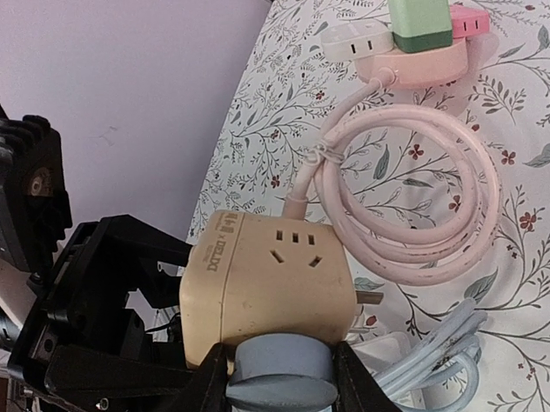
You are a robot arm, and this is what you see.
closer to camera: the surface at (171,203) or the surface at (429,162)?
surface at (429,162)
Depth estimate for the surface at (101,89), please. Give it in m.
0.469
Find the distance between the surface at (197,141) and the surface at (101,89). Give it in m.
0.233
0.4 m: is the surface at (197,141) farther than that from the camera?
yes
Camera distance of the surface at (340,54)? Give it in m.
0.198
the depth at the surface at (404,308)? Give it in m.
0.212
